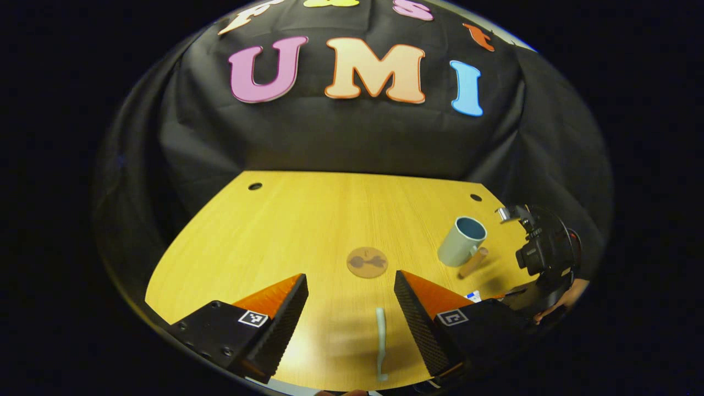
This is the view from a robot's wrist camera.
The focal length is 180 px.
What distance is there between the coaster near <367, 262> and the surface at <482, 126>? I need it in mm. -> around 819 mm
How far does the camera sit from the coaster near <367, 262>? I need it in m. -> around 0.319 m
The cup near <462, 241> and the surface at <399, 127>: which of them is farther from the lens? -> the surface at <399, 127>
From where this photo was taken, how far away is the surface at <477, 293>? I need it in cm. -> around 24.8 cm
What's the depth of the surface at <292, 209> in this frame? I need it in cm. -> around 46.8 cm
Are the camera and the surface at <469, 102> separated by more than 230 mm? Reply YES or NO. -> YES
